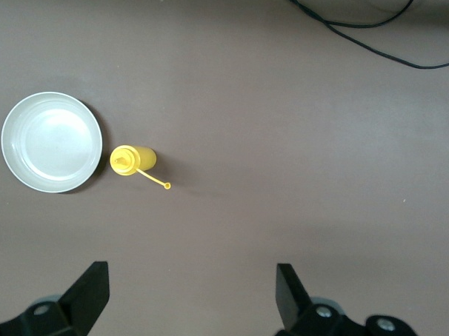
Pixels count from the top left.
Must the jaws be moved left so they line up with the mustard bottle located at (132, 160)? Yes
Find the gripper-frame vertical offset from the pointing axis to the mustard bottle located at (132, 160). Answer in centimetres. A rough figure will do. Up: 3 cm
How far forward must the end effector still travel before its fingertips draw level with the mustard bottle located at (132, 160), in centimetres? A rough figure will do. 28 cm
